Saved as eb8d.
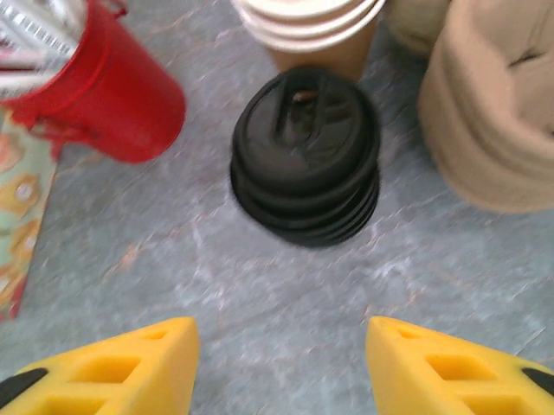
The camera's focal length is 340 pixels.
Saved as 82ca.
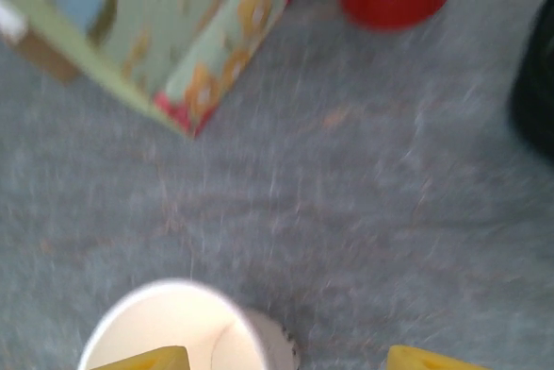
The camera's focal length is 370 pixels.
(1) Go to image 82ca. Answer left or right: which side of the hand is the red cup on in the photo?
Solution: right
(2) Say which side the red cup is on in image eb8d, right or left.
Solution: left
